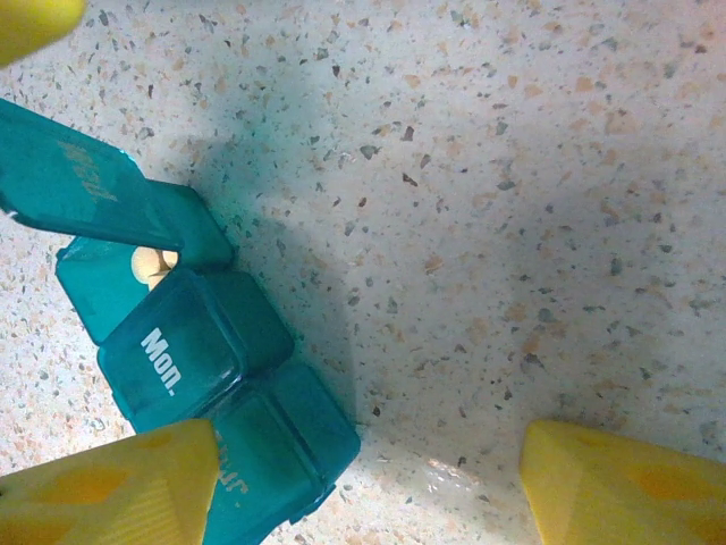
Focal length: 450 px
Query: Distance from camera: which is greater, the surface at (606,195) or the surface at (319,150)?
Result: the surface at (319,150)
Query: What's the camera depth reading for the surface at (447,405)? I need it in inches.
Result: approximately 3.9 inches
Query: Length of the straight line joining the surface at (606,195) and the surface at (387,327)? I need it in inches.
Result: approximately 2.1 inches
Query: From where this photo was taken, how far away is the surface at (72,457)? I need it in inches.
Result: approximately 2.9 inches
